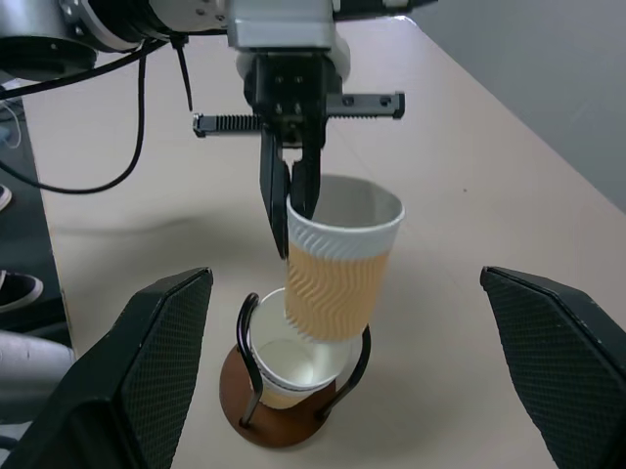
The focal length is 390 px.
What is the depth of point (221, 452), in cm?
30.8
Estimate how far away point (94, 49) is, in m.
0.267
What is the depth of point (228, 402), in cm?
32.7
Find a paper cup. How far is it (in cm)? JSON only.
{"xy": [339, 248], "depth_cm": 18.8}
